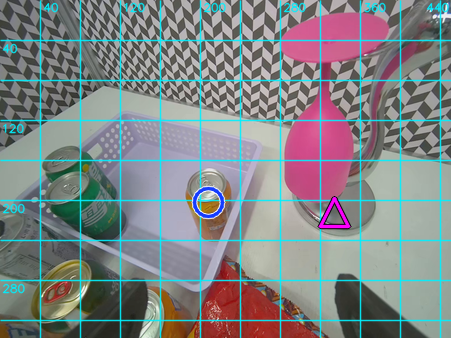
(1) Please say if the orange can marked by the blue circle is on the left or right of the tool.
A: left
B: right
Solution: A
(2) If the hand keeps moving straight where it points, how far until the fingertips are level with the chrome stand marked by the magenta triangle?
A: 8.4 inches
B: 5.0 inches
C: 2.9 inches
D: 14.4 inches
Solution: A
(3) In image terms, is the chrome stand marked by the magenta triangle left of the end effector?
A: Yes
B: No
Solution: B
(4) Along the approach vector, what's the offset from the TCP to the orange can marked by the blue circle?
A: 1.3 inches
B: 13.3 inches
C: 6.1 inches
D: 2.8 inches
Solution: C
